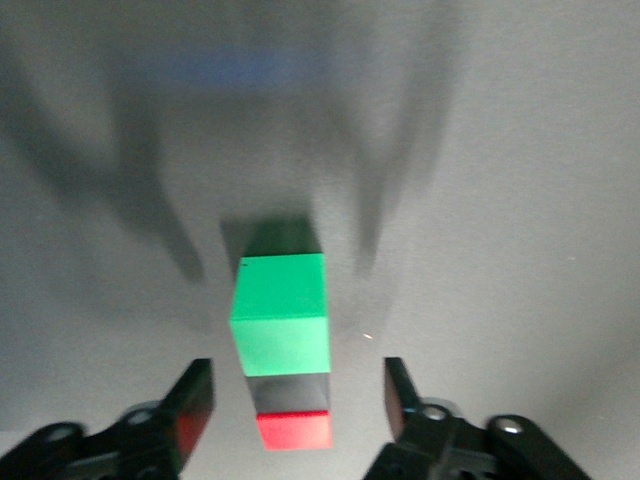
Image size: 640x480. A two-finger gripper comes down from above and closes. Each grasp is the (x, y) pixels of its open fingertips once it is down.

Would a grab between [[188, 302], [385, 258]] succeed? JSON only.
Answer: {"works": true}

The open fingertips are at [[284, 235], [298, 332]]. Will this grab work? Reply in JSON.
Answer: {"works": true}

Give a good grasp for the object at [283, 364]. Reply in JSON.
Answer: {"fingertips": [[220, 294], [353, 285]]}

